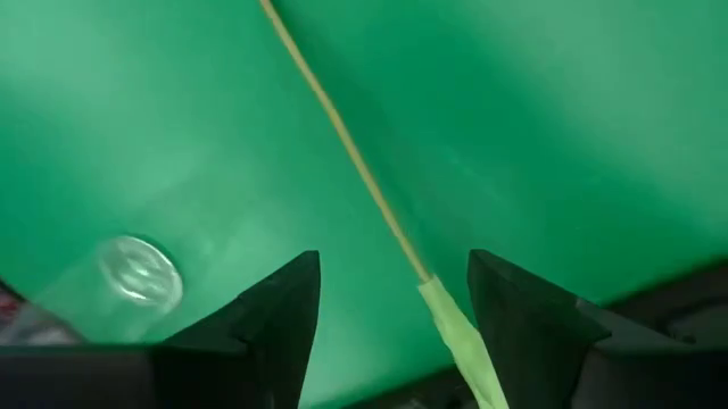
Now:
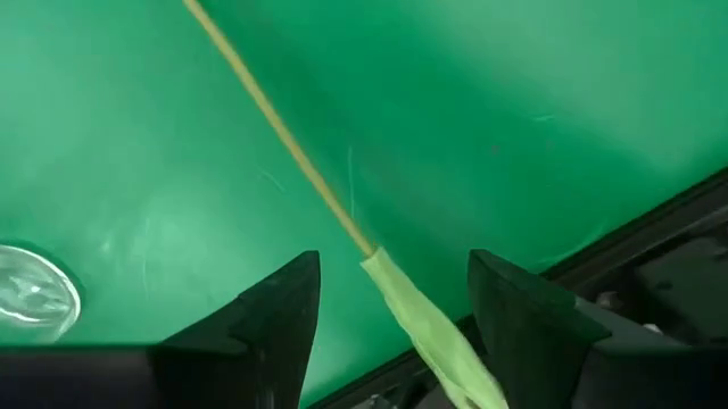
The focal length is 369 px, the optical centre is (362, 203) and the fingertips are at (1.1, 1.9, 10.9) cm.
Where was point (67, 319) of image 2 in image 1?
[168, 302]
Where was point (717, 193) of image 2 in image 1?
out of view
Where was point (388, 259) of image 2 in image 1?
[441, 285]
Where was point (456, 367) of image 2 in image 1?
[488, 385]
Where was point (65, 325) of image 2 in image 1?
[167, 306]
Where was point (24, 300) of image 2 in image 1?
[139, 282]
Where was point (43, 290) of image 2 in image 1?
[155, 276]
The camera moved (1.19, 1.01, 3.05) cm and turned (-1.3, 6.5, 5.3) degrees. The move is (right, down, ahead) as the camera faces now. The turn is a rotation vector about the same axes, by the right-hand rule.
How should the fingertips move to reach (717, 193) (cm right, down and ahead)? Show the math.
Same point in image 1: out of view, so can't triangulate
Depth by eye ≈ 14.6 cm
Right of the camera ≈ 14.2 cm
Down from the camera ≈ -0.4 cm
From the fingertips = (right, down, depth) - fingertips = (14.2, -0.4, 14.6) - (1.1, 1.9, 10.9) = (13.1, -2.3, 3.7) cm
Would the fingertips close on that exact spot? no
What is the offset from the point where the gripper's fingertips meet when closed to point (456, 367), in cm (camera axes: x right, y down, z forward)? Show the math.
Same point in image 1: (488, 385)
Lens distortion: small
With the camera's turn undone = (488, 385) rotated by (1.3, -6.5, -5.3) degrees = (457, 359)
Parallax in y = 359 - 367 = -8 px, too small to triangulate
Depth by eye ≈ 14.8 cm
Right of the camera = (x - centre x) × depth / focal length = (456 - 362) × 14.8 / 369 = 3.8 cm
Down from the camera = (y - centre y) × depth / focal length = (367 - 203) × 14.8 / 369 = 6.6 cm
From the fingertips = (right, down, depth) - fingertips = (3.8, 6.6, 14.8) - (1.1, 1.9, 10.9) = (2.7, 4.7, 3.9) cm
Would the fingertips close on that exact spot? no
